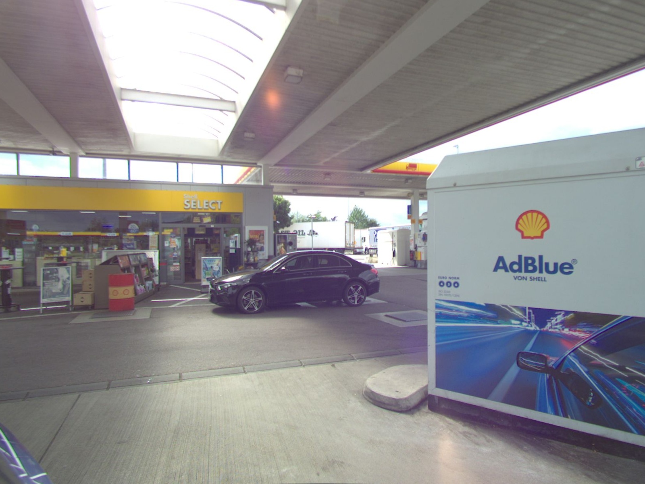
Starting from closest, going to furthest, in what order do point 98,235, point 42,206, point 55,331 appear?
1. point 55,331
2. point 42,206
3. point 98,235

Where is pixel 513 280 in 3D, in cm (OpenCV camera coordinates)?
(155, 30, 325)

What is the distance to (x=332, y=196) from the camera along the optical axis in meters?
29.4

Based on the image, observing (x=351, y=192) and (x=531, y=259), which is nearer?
(x=531, y=259)

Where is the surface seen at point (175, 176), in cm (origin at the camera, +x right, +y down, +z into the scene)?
(-600, -261, 1645)

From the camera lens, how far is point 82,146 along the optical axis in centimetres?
1406

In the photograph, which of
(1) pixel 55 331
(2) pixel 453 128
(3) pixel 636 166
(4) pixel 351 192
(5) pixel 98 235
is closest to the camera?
(3) pixel 636 166

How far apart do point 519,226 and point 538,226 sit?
0.13 m

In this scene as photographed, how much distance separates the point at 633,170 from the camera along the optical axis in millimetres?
2754

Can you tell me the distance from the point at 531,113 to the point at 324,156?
13.6 meters

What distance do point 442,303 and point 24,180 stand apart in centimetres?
1466

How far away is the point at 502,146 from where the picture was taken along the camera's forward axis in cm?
335

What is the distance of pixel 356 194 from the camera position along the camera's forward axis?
94.7 feet

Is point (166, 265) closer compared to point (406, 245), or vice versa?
point (166, 265)

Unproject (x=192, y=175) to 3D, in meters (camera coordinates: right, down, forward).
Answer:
(-9.90, -4.95, 30.81)

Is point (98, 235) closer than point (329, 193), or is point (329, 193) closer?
point (98, 235)

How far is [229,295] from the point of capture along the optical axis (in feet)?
30.9

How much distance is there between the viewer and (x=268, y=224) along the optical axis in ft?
56.9

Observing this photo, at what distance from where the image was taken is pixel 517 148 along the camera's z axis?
326 cm

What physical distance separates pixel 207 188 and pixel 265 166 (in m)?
2.65

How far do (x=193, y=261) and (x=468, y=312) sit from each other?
1343 cm

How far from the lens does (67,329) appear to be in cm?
789

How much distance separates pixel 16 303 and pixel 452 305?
12.5 meters
